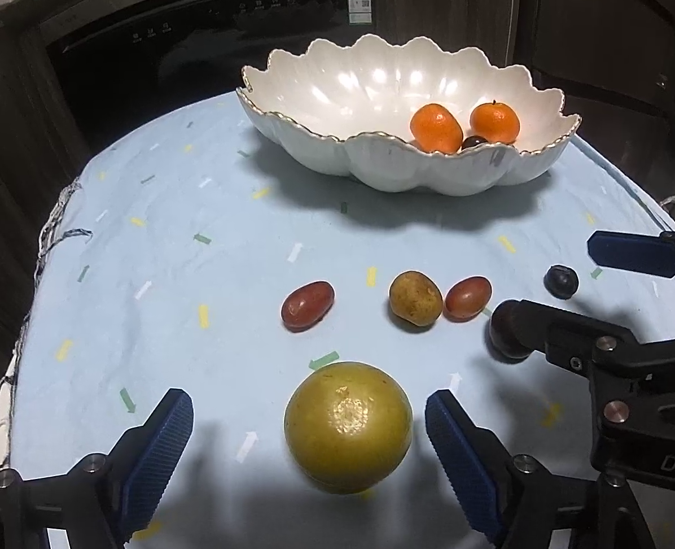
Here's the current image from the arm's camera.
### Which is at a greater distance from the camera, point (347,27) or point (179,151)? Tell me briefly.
For point (347,27) versus point (179,151), the deeper object is point (347,27).

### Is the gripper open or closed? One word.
Open

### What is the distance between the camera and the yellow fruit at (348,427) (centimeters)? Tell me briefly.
Measured from the camera, the yellow fruit at (348,427) is 10.0 centimetres away.

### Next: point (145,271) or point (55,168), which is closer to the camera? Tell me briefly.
Checking point (145,271) against point (55,168), the one with less depth is point (145,271).

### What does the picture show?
Robot gripper fingers reach toward a round yellow-green fruit on a cloth-covered table, with smaller fruits and a scalloped white bowl beyond it.

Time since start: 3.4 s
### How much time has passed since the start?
3.4 seconds

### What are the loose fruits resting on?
They are on a light blue cloth with small coloured marks.

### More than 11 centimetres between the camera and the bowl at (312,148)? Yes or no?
Yes.

